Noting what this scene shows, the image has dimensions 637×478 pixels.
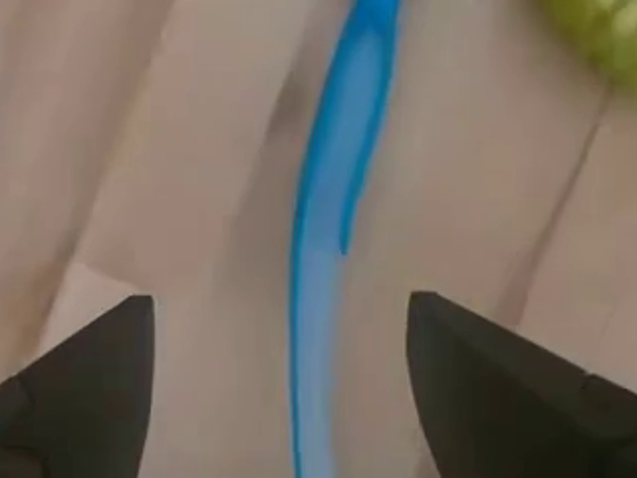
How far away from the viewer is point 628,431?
67 mm

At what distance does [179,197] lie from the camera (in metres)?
0.20

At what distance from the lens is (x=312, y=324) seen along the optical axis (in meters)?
0.19

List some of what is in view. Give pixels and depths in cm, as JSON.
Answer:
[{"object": "blue dish brush", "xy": [328, 278], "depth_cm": 18.9}]

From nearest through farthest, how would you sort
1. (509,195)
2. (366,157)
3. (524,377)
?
1. (524,377)
2. (366,157)
3. (509,195)

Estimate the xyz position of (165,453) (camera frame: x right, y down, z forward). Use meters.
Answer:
(-0.052, 0.072, 0.213)

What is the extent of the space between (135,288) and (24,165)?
0.06 meters

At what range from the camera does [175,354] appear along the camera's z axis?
0.21m

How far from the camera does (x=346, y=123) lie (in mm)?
184

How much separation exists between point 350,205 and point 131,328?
108 mm

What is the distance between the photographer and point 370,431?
8.40 inches

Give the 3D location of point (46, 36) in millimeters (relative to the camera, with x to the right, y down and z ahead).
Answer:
(-90, -67, 200)

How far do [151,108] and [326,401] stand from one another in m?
0.11

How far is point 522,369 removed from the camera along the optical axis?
80mm

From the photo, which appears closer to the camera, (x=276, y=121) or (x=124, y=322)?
(x=124, y=322)

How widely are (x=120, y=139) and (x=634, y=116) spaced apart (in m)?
0.16

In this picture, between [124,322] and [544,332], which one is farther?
[544,332]

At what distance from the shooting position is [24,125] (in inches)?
7.97
